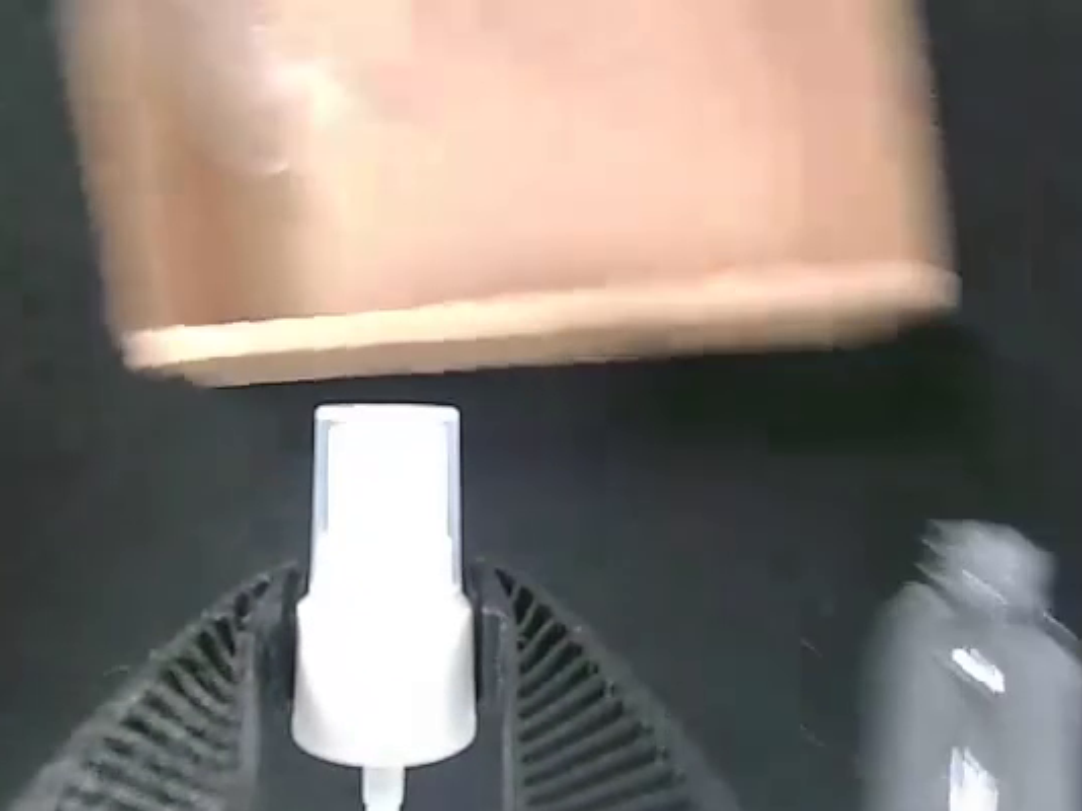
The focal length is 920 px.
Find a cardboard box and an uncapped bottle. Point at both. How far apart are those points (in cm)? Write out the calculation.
Cardboard box: at (505, 226), depth ≈ 22.4 cm
Uncapped bottle: at (975, 732), depth ≈ 22.3 cm
Difference in the image plane ≈ 16.7 cm
Depth difference = 22.4 - 22.3 = 0.1 cm
Total distance = √(difference in the image plane² + depth difference²) = √(16.7² + 0.1²) = 16.7 cm
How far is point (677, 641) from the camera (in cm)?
22.5
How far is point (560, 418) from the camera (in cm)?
22.6
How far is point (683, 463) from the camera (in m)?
0.226
